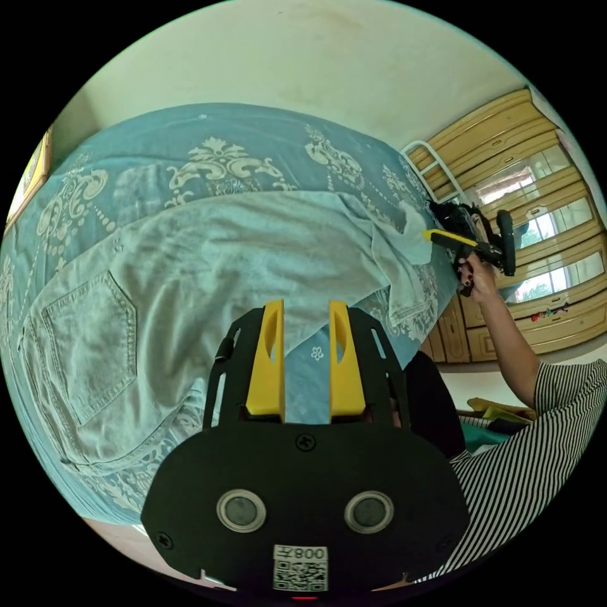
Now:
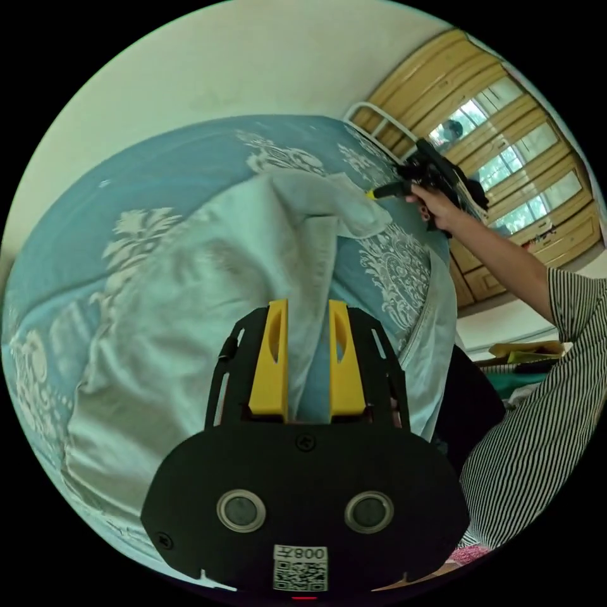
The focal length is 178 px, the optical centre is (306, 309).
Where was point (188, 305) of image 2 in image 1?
[230, 196]
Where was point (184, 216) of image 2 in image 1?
[251, 156]
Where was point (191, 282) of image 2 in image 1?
[238, 187]
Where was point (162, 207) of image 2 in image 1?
[239, 145]
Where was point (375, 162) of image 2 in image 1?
[411, 191]
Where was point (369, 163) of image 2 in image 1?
[405, 189]
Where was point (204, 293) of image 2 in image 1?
[243, 195]
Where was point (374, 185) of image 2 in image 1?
[400, 203]
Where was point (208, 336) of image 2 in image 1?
[234, 213]
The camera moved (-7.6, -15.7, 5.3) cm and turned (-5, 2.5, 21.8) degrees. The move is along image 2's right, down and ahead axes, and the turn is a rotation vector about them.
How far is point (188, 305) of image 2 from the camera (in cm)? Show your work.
Same point in image 1: (230, 196)
Lens distortion: too large to triangulate
Depth by eye ≈ 19.5 cm
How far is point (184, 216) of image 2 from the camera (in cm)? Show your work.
Same point in image 1: (251, 156)
Lens distortion: too large to triangulate
Depth by eye ≈ 22.0 cm
